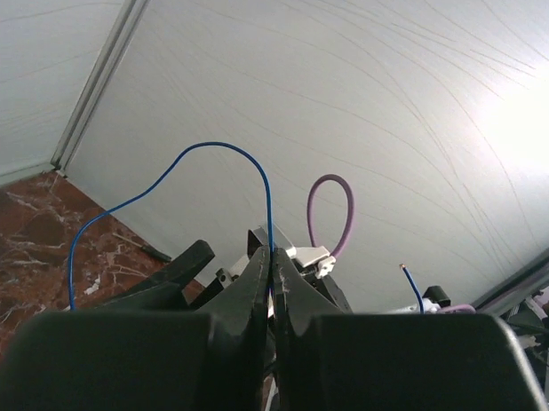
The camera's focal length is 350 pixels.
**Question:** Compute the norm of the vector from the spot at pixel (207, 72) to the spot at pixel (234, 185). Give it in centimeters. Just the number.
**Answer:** 25.2

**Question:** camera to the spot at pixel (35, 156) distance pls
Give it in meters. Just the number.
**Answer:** 0.780

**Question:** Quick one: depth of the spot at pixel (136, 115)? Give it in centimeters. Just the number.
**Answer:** 79.2

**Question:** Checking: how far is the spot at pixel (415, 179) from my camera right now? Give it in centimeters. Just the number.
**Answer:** 72.2

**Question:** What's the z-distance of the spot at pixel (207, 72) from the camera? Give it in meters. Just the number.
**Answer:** 0.726

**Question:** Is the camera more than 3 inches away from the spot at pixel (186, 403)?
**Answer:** nope

